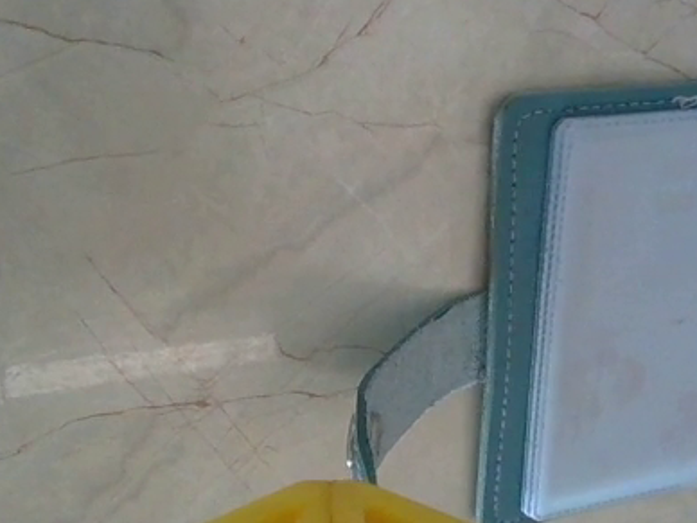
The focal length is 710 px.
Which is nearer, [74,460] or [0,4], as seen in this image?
[0,4]

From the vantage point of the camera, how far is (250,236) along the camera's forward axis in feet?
0.435

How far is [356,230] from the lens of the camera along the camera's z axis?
0.456ft

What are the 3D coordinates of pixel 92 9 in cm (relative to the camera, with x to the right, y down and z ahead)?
(-4.1, -4.1, 11.2)

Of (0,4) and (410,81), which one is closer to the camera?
(0,4)

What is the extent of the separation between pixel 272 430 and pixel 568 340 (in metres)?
0.066

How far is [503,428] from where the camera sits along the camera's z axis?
6.31 inches

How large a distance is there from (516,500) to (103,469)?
9.5 centimetres

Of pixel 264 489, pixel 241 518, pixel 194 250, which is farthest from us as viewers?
pixel 264 489

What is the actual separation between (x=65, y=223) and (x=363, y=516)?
0.075m

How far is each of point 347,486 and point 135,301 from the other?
0.201 feet

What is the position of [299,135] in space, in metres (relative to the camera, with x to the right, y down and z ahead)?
(-0.009, -0.023, 0.129)

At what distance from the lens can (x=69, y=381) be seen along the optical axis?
0.430 ft

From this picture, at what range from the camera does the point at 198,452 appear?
14.4 cm

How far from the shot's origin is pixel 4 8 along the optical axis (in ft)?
0.353

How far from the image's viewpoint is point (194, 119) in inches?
4.82

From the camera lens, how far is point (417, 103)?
13.4 cm

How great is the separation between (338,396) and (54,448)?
0.189 feet

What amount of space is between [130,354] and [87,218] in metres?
0.028

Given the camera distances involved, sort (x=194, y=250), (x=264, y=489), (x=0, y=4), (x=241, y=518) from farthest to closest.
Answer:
(x=264, y=489) > (x=194, y=250) > (x=0, y=4) > (x=241, y=518)

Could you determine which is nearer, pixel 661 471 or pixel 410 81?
pixel 410 81

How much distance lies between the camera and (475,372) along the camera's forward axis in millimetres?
156

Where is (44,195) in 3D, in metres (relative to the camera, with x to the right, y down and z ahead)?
(-0.052, -0.011, 0.119)
